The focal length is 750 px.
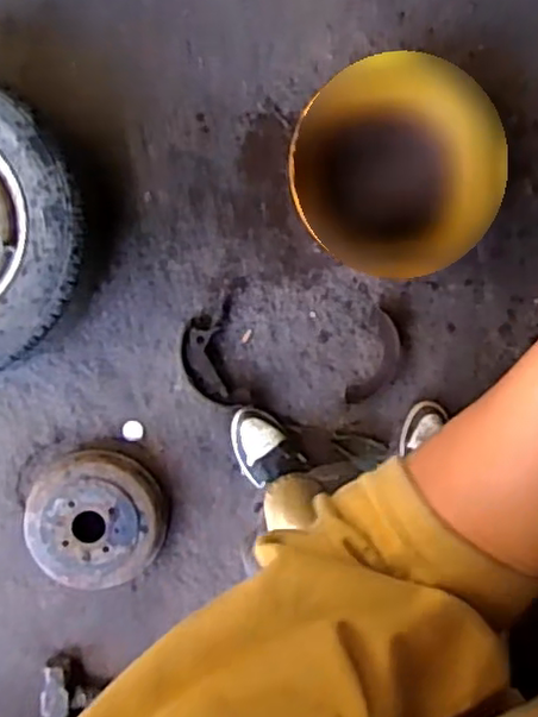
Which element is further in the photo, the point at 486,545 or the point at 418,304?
the point at 418,304

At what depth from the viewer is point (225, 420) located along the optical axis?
1.451 meters

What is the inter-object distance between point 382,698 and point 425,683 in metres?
0.034

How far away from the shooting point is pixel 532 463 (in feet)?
0.912

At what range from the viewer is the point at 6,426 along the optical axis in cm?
148.0

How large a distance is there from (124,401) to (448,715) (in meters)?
1.220

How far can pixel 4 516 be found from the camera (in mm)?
1473

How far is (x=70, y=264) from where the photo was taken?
1.299 m

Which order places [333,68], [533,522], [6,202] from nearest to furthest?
[533,522]
[6,202]
[333,68]

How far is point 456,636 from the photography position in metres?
0.292

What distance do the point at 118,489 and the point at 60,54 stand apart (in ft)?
2.697

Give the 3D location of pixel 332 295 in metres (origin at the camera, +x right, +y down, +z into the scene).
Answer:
(0.124, -0.121, 1.443)

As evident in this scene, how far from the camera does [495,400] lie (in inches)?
11.46

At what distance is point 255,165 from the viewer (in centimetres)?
144.0

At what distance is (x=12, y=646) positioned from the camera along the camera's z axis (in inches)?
58.91

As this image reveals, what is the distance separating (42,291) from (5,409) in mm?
311

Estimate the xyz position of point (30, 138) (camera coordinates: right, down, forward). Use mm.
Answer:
(-389, -360, 1270)

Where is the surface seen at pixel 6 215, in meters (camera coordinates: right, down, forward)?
(-0.449, -0.244, 1.332)

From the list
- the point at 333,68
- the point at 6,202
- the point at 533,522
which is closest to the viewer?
the point at 533,522

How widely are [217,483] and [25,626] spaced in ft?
1.556

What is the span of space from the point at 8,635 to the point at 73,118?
3.293ft

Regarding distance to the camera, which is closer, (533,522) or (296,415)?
(533,522)
